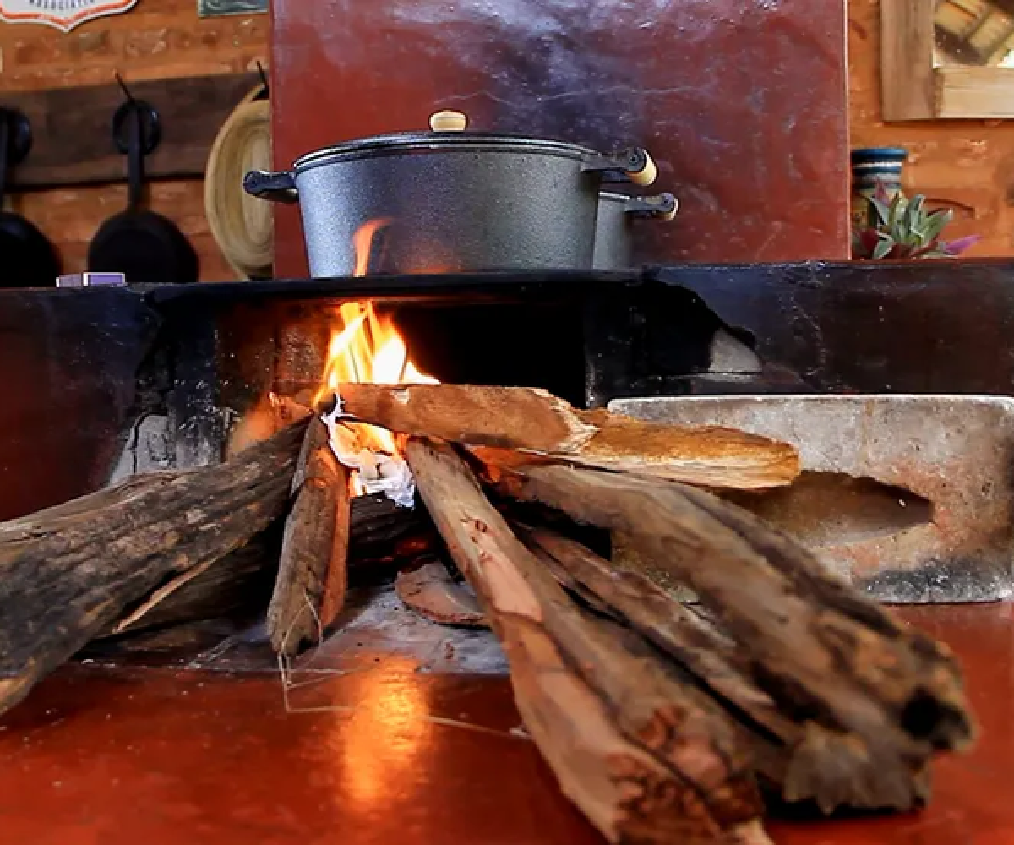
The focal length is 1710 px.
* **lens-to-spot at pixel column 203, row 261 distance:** 3.00 m.
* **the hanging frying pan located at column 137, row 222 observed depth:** 2.95 m.
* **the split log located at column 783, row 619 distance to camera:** 1.13 m.
